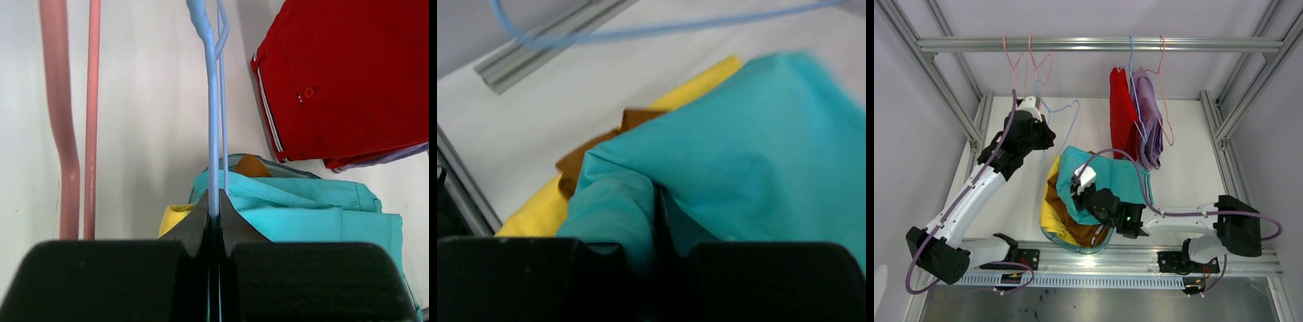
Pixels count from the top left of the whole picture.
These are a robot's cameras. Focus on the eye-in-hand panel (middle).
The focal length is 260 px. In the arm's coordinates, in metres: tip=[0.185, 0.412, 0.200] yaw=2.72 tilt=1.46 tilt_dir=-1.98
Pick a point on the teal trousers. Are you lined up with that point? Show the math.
Teal trousers: pixel (738, 154)
Going straight down, the gripper lands at: (650, 189)
Gap right in the image ≈ 0.052 m
Gap up in the image ≈ 0.018 m
Image right, in the arm's axes = (cos(yaw), sin(yaw)) = (cos(2.72), sin(2.72)) = (-0.912, 0.409)
Image up, in the arm's axes = (-sin(yaw), cos(yaw)) = (-0.409, -0.912)
Move = gap right · image right + gap up · image up = 0.052 · (-0.912, 0.409) + 0.018 · (-0.409, -0.912) = (-0.055, 0.005) m
Target = tip + move = (0.185, 0.412) + (-0.055, 0.005) = (0.130, 0.417) m
Length of the move = √((-0.055)² + 0.005²) = 0.055 m
Lined up (within 0.02 m)? 0.055 ≥ 0.02, so no
